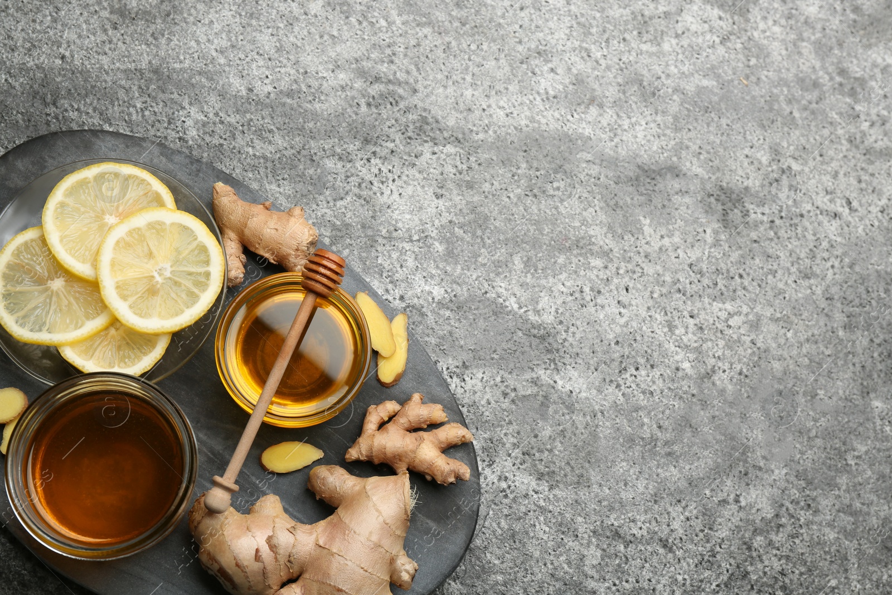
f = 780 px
Query: I need to know if the wooden honey dipper is closer than 200 mm to the camera.
Result: no
Query: Do you think the surface at column 580, row 190 or the sliced lemon with seeds located at column 96, row 209 is closer to the camera?
Result: the sliced lemon with seeds located at column 96, row 209
Query: how far is it the amber honey in bowl located at column 102, row 467 to the wooden honey dipper located at column 315, row 287
Answer in millimeters.
Result: 141 mm
Query: Find which of the surface at column 858, row 291 and the thin ginger slice located at column 399, row 356 lies farther from the camera.
Result: the surface at column 858, row 291
Query: Between the sliced lemon with seeds located at column 96, row 209 and the thin ginger slice located at column 399, row 356, what's the distance in millimeters?
Result: 179 mm
Query: What depth would a depth sensor at the camera report for the glass bowl of honey located at column 308, row 366 in millimeters?
Result: 437 mm
